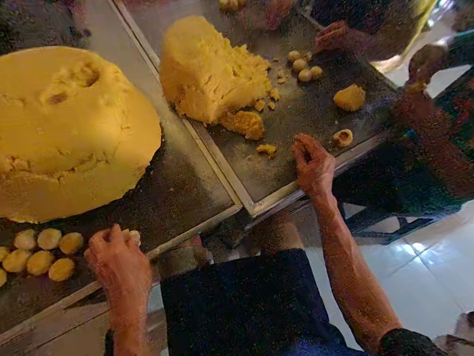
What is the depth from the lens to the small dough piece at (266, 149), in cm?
51.0
